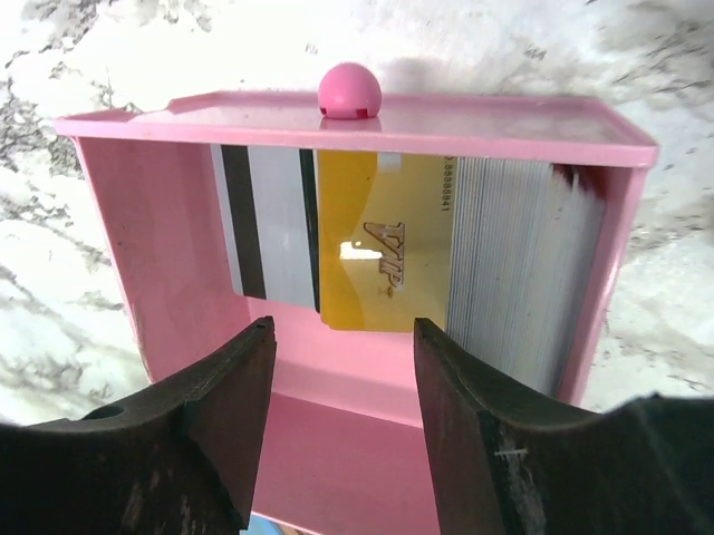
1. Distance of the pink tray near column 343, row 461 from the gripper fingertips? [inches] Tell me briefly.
Looks like 3.9 in.
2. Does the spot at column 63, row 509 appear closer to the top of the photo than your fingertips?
No.
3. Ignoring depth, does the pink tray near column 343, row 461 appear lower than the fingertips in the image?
Yes.
